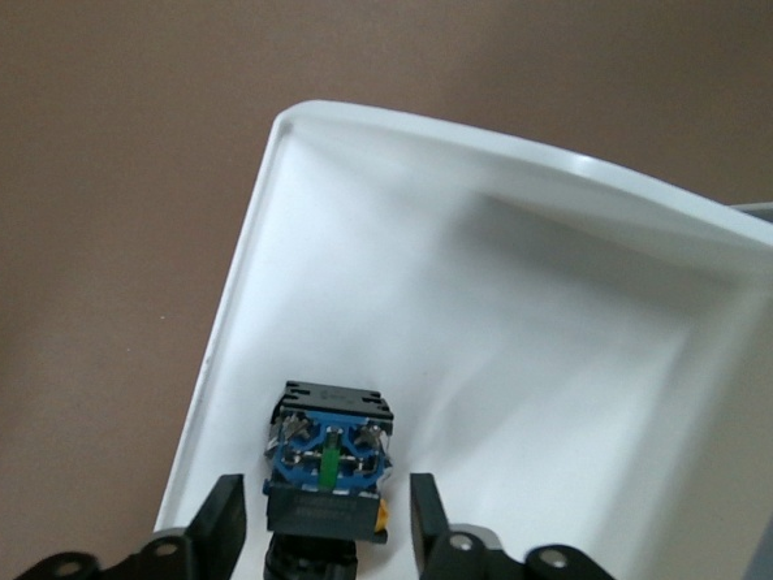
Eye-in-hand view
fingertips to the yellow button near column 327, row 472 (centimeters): 2
